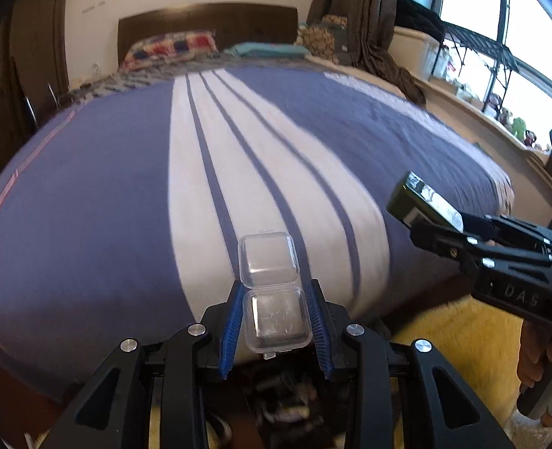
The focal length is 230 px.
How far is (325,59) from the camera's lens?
4.565ft

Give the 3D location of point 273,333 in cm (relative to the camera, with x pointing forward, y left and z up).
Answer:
(10.1, 0.1, -5.2)

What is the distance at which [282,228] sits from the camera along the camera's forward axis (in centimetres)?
19.0

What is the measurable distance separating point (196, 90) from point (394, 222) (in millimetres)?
574

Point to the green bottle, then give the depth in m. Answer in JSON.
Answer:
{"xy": [421, 201], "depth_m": 0.129}

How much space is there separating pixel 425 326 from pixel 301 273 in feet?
1.250

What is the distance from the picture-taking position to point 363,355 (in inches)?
2.36

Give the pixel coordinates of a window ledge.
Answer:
[484,119]

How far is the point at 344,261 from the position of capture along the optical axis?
202 mm

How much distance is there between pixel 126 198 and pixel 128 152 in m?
0.119

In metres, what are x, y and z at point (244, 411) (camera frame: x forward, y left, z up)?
(0.416, 0.076, -0.451)

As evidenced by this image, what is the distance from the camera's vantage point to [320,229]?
199mm

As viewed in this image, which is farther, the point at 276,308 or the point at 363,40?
the point at 363,40

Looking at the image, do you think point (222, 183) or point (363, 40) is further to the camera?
point (363, 40)

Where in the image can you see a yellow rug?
[452, 342]

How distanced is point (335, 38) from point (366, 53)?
0.984 feet

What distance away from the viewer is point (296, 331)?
10.2 centimetres

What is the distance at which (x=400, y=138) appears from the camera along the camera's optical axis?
1.171 feet

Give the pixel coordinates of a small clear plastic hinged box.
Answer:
[274, 309]

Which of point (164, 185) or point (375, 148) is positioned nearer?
point (164, 185)

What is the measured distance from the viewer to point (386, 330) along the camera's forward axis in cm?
52.5
